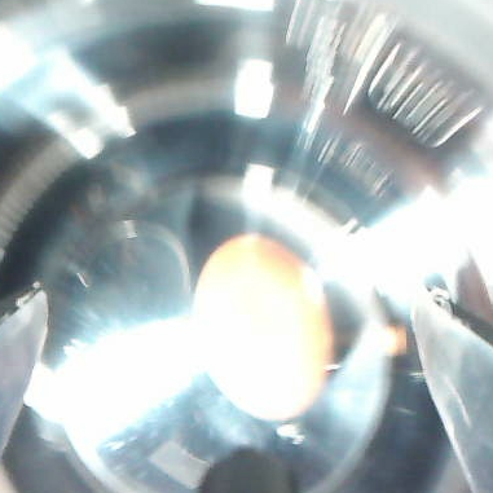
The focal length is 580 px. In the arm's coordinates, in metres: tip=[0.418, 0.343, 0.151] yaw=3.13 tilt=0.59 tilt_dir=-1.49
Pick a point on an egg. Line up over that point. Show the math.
Egg: at (291, 338)
Where the gripper would land: (253, 307)
Gap right in the image ≈ 0.016 m
Gap up in the image ≈ -0.012 m
Image right, in the arm's axes = (cos(yaw), sin(yaw)) = (cos(3.13), sin(3.13)) = (-1.000, 0.012)
Image up, in the arm's axes = (-sin(yaw), cos(yaw)) = (-0.012, -1.000)
Move = gap right × image right + gap up × image up = 0.016 × (-1.000, 0.012) + (-0.012) × (-0.012, -1.000) = (-0.016, 0.012) m
Goal = tip + move = (0.418, 0.343) + (-0.016, 0.012) = (0.402, 0.355) m
Distance to move = √((-0.016)² + 0.012²) = 0.02000 m
Lined up before moving (within 0.02 m)? 0.02000 ≥ 0.02, so no
